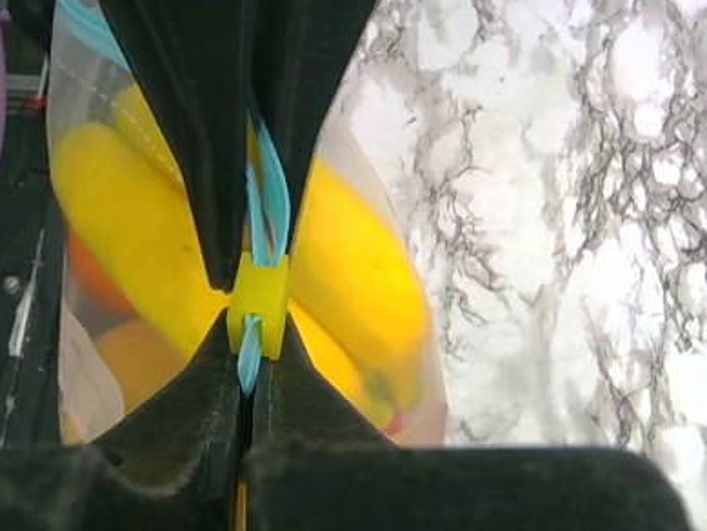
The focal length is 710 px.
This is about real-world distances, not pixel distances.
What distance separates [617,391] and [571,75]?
24.8cm

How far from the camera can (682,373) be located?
502 mm

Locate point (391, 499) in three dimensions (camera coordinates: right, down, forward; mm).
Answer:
(2, 10, 33)

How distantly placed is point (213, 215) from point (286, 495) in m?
0.11

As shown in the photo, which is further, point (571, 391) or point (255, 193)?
point (571, 391)

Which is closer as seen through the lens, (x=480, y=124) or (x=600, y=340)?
(x=600, y=340)

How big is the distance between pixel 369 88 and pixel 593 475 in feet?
1.77

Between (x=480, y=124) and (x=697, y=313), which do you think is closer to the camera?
(x=697, y=313)

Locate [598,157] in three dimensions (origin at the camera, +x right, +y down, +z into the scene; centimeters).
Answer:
(18.4, -8.2, 55.1)

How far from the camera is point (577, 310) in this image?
1.671ft

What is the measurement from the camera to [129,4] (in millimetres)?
141

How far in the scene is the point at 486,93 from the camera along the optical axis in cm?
56.2

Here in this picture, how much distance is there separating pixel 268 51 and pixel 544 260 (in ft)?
1.37

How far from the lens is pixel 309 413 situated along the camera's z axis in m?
0.09

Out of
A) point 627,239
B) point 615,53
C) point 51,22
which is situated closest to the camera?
point 51,22

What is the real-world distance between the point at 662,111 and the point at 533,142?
11.0cm

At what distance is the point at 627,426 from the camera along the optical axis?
1.595 ft

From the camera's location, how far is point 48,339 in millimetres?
466

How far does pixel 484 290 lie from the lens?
0.51 metres

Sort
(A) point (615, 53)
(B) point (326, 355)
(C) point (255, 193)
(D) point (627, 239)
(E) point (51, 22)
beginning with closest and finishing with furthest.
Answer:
(C) point (255, 193)
(B) point (326, 355)
(E) point (51, 22)
(D) point (627, 239)
(A) point (615, 53)

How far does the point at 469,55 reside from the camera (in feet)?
1.88

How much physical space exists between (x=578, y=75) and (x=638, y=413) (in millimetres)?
263

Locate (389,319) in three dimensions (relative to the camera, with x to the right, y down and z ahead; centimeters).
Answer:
(1.1, 1.6, 21.8)
